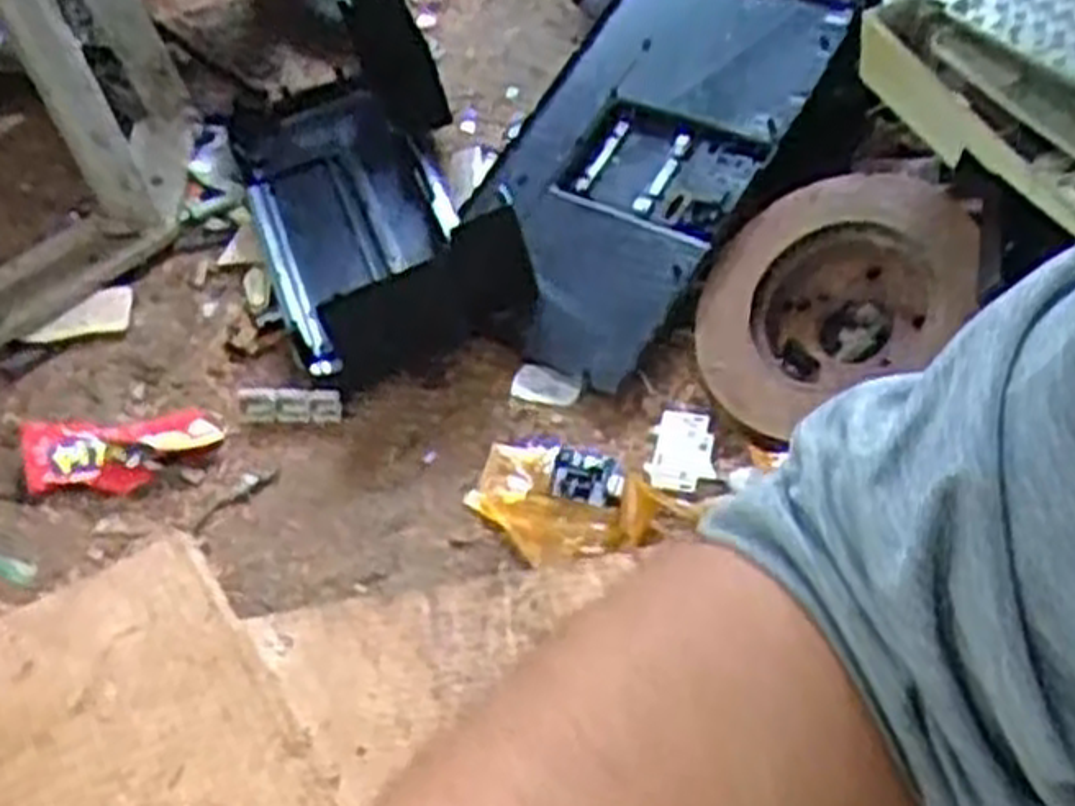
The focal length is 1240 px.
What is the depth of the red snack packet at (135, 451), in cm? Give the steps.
Opposite edges: (20, 455), (225, 437)
Real size: about 17.1 cm
Size in pixels = sqrt((225 - 20)^2 + (455 - 437)^2) = 206 px
Distance from the camera = focal length * real size / size in pixels = 1240 * 17.1 / 206 = 102.9 cm
